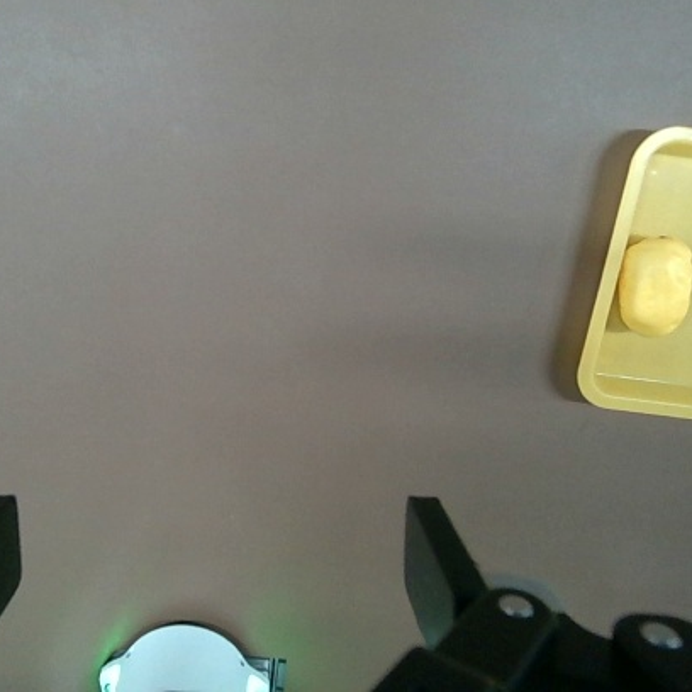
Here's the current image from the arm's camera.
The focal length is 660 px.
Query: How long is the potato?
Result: 84 mm
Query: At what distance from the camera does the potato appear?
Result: 557 mm
